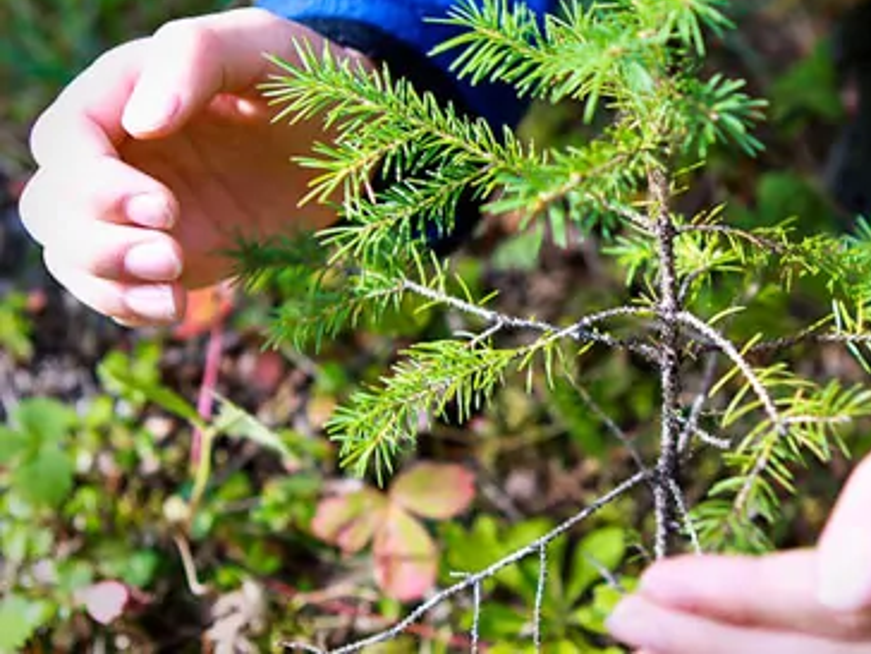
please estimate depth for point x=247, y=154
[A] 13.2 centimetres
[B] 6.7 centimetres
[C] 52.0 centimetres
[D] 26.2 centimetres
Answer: C
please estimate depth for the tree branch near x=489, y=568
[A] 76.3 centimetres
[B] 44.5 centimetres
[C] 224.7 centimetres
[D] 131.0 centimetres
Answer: B
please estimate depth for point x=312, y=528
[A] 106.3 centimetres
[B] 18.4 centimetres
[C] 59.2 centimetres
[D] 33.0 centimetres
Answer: C
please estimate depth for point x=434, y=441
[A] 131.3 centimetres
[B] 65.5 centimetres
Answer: B
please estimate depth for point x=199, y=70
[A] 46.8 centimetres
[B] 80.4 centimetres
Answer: A
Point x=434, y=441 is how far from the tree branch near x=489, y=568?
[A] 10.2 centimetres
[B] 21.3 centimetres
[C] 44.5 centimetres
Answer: B
